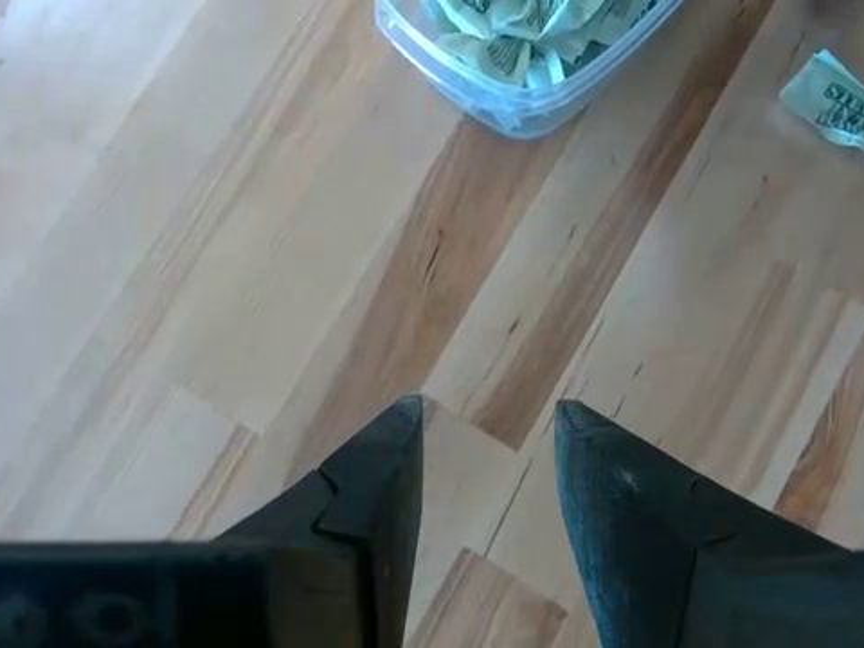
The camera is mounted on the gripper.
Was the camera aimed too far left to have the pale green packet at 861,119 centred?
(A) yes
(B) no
(A) yes
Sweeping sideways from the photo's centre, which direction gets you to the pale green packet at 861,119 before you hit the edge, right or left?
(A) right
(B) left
(A) right
